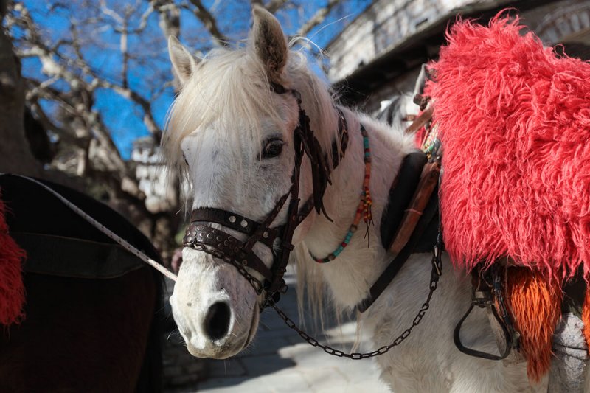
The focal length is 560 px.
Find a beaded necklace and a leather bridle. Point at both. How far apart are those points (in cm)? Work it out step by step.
Beaded necklace: at (361, 204), depth ≈ 117.6 cm
Leather bridle: at (264, 229), depth ≈ 98.3 cm
Gap in the image plane ≈ 19.9 cm
Depth gap = 117.6 − 98.3 = 19.3 cm
Straight-line distance = √(gap in the image plane² + depth gap²) = √(19.9² + 19.3²) = 27.7 cm
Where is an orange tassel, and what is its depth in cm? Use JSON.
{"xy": [534, 315], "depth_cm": 104.5}
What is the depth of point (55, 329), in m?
1.16
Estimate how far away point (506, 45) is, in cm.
112.2
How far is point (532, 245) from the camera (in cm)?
100.7
